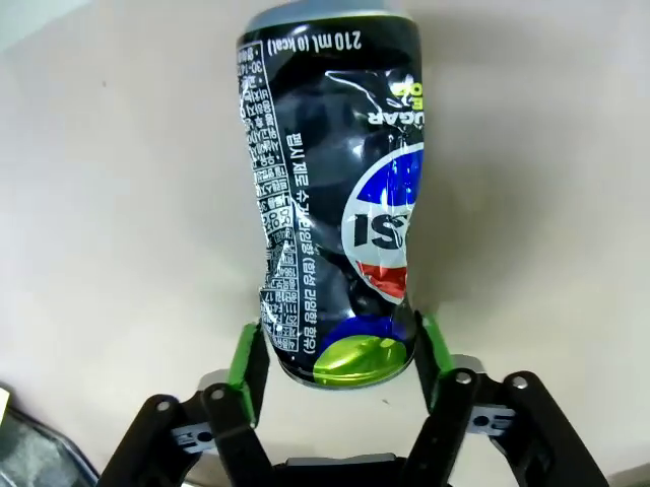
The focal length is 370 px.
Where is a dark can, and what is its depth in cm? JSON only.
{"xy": [330, 70], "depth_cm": 8.1}
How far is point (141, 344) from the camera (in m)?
0.20
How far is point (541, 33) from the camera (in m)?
0.10
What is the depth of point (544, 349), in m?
0.15
